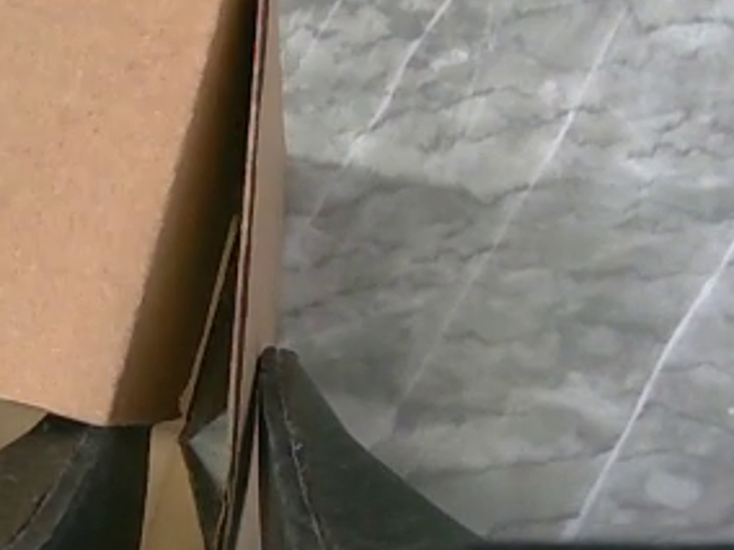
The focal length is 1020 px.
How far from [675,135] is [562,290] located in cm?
3.8

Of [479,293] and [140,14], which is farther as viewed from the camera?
[479,293]

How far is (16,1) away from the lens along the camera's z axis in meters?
0.11

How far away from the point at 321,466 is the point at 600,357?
0.12 m

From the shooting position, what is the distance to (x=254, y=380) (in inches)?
5.32

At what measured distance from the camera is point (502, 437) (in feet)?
0.67

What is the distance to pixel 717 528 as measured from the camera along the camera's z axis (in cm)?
20.3

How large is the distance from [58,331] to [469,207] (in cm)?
11.9

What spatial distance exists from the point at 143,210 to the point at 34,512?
1.37 inches

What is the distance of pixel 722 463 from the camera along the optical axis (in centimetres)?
20.4

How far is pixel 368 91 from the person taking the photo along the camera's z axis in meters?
0.21

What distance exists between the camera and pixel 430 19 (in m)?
0.21

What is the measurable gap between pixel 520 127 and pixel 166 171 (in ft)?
0.39

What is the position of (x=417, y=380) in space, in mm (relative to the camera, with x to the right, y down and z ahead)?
(9, 21, 206)

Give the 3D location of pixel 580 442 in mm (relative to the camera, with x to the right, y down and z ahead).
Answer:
(41, 32, 204)

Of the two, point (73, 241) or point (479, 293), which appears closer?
point (73, 241)

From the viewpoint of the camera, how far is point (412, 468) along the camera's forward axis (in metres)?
0.20

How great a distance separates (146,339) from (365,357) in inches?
3.98

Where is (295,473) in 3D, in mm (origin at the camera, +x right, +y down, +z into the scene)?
(-7, 19, 97)

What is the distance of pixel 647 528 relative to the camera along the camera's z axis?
0.665 feet
